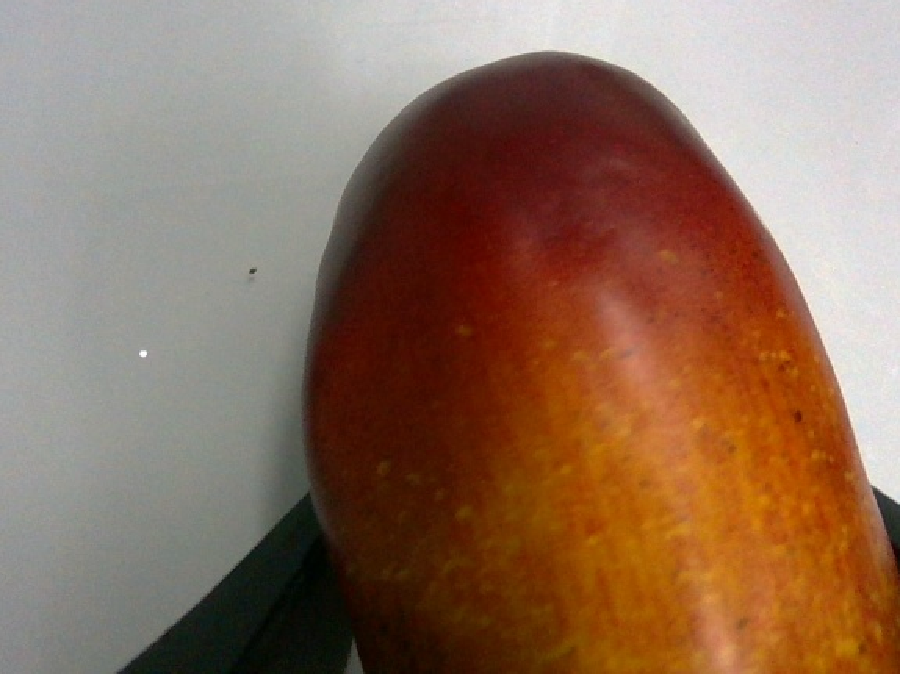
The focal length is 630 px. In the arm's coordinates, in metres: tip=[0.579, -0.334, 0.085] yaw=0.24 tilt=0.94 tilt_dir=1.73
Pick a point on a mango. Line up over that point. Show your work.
Mango: pixel (595, 394)
Going straight down, the gripper lands at: (570, 454)
Error right in the image: about -0.005 m, ignoring height (the point only appears right of the landing spot because of the viewpoint)
Error up in the image: about -0.003 m
Image right, in the arm's axes = (cos(yaw), sin(yaw)) = (cos(0.24), sin(0.24)) = (0.971, 0.238)
Image up, in the arm's axes = (-sin(yaw), cos(yaw)) = (-0.238, 0.971)
Move = error right * image right + error up * image up = -0.005 * (0.971, 0.238) + (-0.003) * (-0.238, 0.971) = (-0.004, -0.004) m
Goal = tip + move = (0.579, -0.334) + (-0.004, -0.004) = (0.575, -0.338) m
Length of the move = sqrt((-0.004)^2 + (-0.004)^2) = 0.006 m
Lined up to begin with (within 0.02 m)? 0.006 < 0.02, so yes
